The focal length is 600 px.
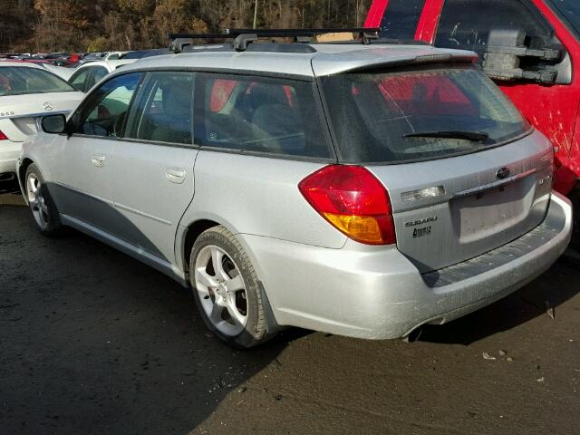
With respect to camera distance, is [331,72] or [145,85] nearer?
[331,72]

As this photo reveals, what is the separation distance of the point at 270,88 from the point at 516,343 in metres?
2.08

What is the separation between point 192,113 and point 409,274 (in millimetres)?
1758

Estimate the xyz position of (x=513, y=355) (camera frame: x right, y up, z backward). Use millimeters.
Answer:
(1284, -794, -3473)

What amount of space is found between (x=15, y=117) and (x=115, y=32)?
7654 centimetres

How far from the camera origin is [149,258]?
419 centimetres

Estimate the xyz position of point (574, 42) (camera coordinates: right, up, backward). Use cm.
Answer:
(208, 128, -441)

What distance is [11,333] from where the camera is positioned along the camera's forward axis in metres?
3.88

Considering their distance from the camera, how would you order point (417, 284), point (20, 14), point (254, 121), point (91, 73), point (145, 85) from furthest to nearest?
point (20, 14), point (91, 73), point (145, 85), point (254, 121), point (417, 284)

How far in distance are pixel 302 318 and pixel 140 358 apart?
3.63ft

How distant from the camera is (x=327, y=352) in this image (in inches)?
140

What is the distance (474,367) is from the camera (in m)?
3.35

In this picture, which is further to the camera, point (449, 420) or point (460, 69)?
point (460, 69)

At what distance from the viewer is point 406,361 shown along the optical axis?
3449 millimetres

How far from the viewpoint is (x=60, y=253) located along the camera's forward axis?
5336 mm

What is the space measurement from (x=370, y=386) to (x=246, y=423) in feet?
2.31

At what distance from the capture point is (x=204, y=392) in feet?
10.5

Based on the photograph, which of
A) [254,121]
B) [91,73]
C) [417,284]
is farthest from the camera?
[91,73]

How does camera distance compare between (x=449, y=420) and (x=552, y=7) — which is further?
(x=552, y=7)

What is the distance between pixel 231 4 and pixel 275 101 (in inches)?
2948

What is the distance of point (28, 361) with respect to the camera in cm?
353

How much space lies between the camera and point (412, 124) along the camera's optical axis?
3047 mm

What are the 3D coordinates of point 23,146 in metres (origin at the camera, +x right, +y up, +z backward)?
(-2.56, 0.68, -5.79)
